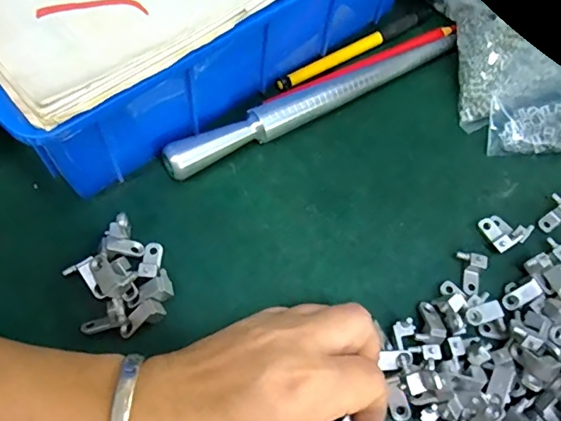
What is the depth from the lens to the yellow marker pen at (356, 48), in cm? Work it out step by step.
Edges: (277, 88), (418, 17)
Real span parallel to the image plane ≈ 11.3 cm
Apparent span = √((418 - 277)² + (88 - 17)²) = 158 px
Focal length ≈ 500 px
Depth = focal length × real span / apparent span = 500 × 11.3 / 158 = 35.8 cm
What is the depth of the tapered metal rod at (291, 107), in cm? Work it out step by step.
Edges: (165, 166), (455, 37)
Real span parallel to the image plane ≈ 21.1 cm
Apparent span = √((455 - 165)² + (166 - 37)²) = 317 px
Depth = focal length × real span / apparent span = 500 × 21.1 / 317 = 33.3 cm
